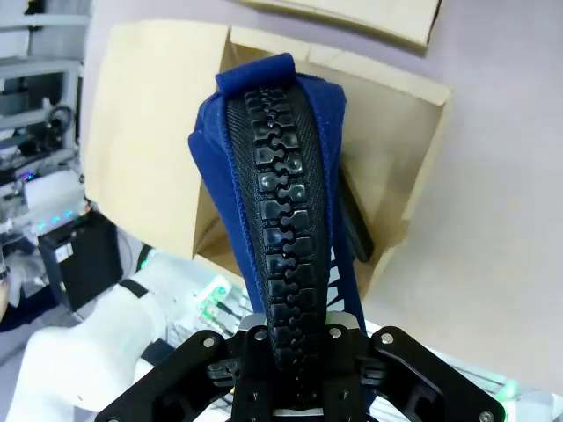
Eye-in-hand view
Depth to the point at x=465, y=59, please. 242 millimetres
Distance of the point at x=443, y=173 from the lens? 291 millimetres
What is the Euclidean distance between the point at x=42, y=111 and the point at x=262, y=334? 1962 millimetres
